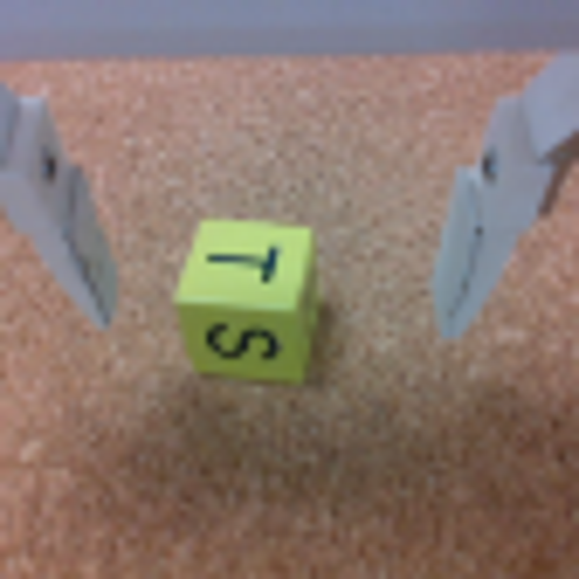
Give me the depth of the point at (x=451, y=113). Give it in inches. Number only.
12.4
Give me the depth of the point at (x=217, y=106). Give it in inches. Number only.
13.0
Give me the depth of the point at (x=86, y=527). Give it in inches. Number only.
7.6
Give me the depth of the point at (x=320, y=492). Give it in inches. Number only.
7.7
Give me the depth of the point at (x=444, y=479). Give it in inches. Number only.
7.8
